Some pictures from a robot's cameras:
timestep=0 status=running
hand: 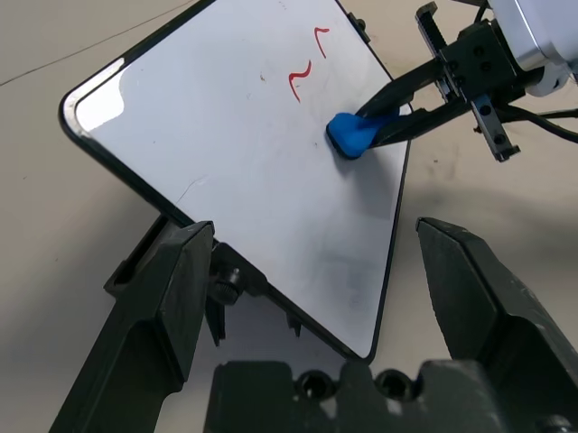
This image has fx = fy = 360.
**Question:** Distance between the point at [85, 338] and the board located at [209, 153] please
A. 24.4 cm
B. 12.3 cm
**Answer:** B.

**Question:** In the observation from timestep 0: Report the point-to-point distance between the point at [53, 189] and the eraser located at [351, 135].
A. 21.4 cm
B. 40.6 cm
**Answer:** A.

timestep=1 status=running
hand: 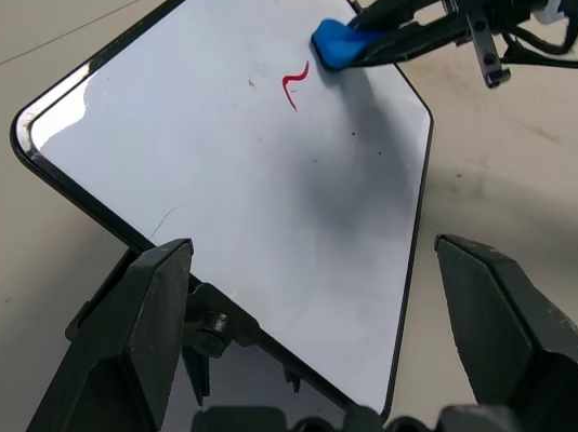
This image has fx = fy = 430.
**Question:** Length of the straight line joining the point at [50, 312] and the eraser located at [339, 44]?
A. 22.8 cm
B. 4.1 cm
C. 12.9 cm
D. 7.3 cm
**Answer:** A.

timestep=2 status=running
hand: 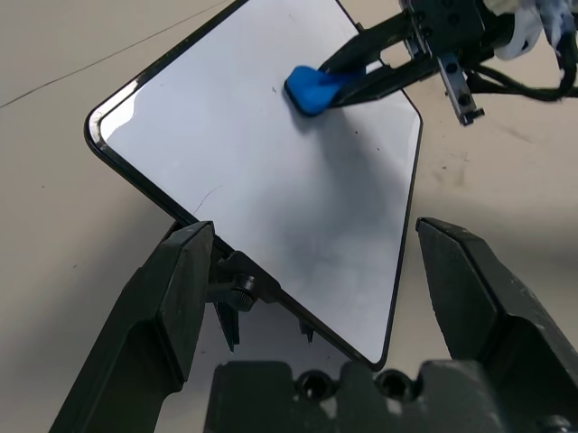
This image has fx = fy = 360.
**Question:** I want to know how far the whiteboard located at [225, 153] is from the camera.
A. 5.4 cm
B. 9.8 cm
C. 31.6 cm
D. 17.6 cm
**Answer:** D.

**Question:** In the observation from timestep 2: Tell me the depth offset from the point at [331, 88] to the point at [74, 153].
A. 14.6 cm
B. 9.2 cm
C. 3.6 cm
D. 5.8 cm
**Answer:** D.

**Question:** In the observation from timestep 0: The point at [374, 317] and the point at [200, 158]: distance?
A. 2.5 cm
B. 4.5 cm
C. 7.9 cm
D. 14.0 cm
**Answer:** D.

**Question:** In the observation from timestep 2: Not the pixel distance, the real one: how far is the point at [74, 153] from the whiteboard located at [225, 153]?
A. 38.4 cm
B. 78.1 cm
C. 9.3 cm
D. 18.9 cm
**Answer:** D.

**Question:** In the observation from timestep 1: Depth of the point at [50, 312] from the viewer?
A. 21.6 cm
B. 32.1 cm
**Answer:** A.

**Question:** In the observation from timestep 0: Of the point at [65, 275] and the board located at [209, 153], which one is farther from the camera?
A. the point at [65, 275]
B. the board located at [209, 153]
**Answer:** A.

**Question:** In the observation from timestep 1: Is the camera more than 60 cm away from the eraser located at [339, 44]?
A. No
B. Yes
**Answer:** A.

